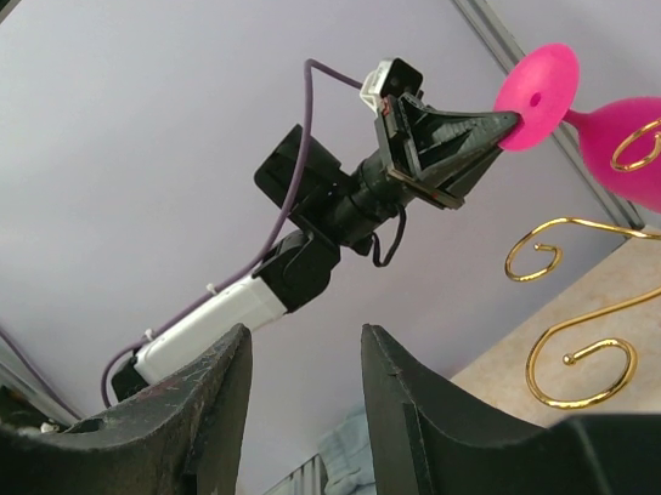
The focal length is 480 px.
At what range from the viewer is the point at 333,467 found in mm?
805

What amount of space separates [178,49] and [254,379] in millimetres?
593

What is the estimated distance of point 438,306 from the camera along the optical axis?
2.889ft

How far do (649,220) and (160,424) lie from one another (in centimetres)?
91.6

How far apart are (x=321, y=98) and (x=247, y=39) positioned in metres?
0.14

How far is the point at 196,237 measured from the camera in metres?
0.83

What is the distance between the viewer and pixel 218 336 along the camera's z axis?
0.49m

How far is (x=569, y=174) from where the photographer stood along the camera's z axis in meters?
0.83

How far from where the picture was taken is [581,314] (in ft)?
2.41

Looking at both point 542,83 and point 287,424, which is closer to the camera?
point 542,83

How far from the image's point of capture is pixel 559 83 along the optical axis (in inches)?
12.48

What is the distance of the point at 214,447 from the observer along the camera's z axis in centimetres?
8.8

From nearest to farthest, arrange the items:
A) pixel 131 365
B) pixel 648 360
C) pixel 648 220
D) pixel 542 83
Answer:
pixel 542 83 → pixel 131 365 → pixel 648 360 → pixel 648 220

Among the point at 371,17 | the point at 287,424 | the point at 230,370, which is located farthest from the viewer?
the point at 287,424

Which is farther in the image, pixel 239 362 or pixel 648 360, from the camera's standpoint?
pixel 648 360

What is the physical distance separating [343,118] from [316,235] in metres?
0.39

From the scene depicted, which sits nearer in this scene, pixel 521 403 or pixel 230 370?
pixel 230 370

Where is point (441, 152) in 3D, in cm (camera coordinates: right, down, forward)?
(8.9, -7.6, 38.6)

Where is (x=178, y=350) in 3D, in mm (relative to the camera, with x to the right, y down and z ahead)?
(-160, 108, 493)

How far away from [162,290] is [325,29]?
1.705 ft

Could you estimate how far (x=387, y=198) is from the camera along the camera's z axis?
0.43 meters

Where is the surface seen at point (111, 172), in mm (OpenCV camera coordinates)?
(-367, -125, 792)

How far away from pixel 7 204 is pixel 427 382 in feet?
2.99
